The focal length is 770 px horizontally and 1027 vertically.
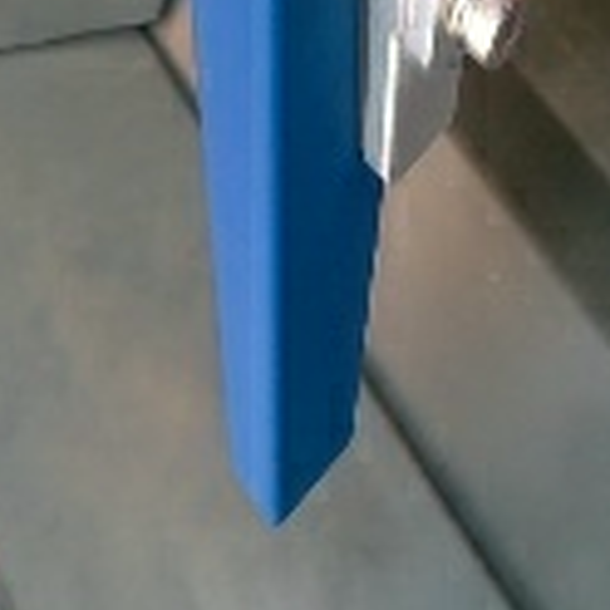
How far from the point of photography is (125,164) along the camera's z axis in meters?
0.464

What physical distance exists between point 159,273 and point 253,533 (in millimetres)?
124

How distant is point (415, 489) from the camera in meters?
0.401

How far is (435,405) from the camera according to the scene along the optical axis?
0.403 m

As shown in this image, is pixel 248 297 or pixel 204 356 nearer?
pixel 248 297

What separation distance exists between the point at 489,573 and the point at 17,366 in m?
0.269

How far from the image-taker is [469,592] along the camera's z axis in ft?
1.268

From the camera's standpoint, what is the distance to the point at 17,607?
404mm

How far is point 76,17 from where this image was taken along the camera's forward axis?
479 millimetres

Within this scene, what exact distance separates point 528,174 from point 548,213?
0.016m

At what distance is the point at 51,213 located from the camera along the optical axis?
46.0cm

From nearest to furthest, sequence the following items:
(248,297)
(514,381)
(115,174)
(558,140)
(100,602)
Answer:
(248,297), (558,140), (514,381), (100,602), (115,174)

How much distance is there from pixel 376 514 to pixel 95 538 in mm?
146

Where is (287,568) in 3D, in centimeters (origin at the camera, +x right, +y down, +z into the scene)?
(-0.9, 9.9, 39.6)

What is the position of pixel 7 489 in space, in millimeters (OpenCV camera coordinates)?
(-160, 74, 420)

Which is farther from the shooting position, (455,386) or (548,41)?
(455,386)

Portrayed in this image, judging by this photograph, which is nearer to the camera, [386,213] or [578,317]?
[578,317]

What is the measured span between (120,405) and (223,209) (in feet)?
0.982

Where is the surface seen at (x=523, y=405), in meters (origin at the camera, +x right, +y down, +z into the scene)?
(0.105, 0.036, 0.372)

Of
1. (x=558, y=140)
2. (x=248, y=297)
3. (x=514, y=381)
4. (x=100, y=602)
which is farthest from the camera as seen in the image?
(x=100, y=602)

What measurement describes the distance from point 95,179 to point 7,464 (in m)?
0.133

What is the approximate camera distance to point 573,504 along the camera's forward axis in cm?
36.5

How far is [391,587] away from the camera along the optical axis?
39.0cm
